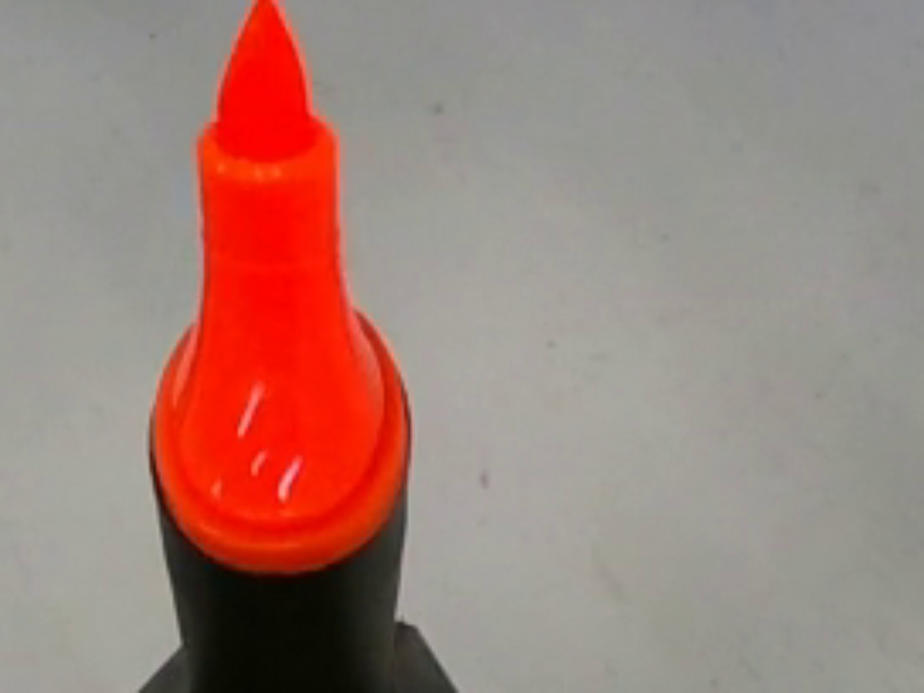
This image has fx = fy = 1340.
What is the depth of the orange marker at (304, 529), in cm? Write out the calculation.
Real span ≈ 1.5 cm
Edge pixels: (164, 529), (402, 529)
Apparent span = 402 − 164 = 238 px
Distance = focal length × real span / apparent span = 1340 × 1.5 / 238 = 8.4 cm
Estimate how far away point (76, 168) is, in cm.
36.0
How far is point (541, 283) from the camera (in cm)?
30.7
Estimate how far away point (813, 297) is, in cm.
28.5
